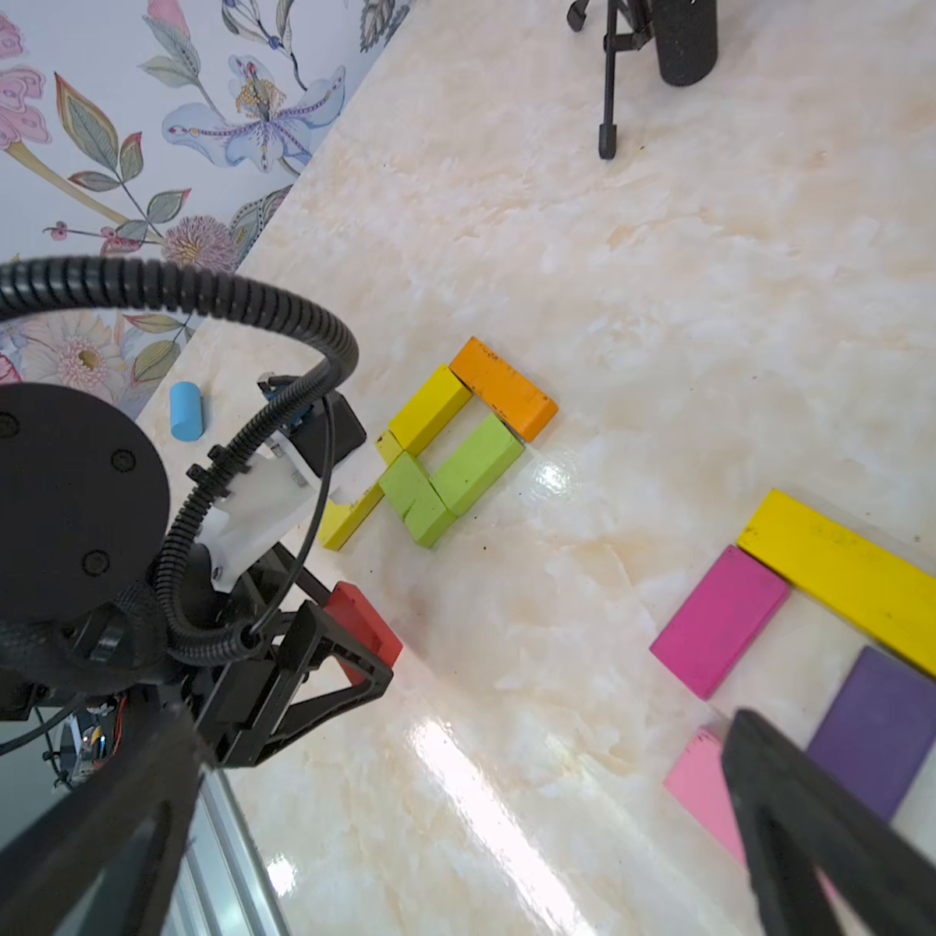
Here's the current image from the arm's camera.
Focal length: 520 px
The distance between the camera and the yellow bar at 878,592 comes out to twenty-one centimetres.
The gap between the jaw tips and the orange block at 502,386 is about twenty-seven centimetres.
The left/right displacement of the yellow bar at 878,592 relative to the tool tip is sixteen centimetres right.
